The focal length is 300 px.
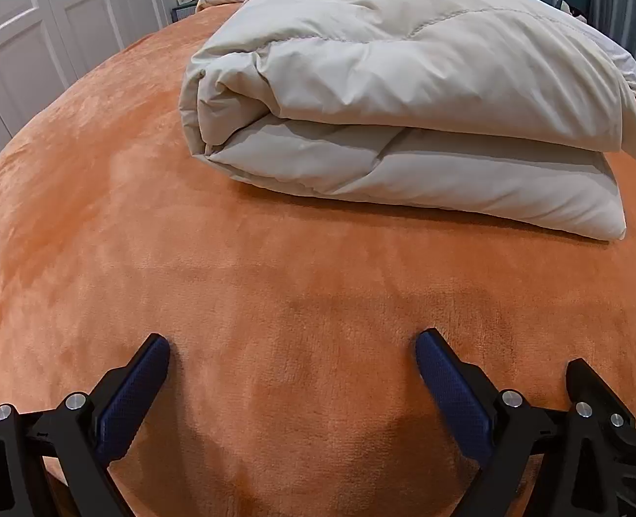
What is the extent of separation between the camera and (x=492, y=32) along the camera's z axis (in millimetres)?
69

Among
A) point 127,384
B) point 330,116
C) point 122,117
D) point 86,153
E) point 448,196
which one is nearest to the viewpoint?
point 127,384

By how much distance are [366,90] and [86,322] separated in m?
0.15

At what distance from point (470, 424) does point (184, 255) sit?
0.431 feet

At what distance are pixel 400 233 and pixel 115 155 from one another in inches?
8.22

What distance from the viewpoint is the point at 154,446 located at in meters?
0.08

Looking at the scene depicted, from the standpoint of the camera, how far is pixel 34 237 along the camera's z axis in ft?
0.44

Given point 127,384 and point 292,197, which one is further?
point 292,197

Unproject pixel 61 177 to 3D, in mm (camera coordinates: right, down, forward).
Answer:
(-206, -65, 173)

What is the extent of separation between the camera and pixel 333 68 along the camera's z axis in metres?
0.09

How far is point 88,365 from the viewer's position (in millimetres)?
97

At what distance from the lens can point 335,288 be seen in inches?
4.80

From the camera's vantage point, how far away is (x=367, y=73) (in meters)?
0.09

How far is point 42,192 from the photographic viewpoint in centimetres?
16.3

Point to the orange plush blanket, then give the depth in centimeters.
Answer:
[143, 242], 13.5 centimeters

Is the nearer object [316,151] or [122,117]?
[316,151]

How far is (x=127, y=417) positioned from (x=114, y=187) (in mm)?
154

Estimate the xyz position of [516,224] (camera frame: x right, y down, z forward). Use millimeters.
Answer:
(110, -18, 140)
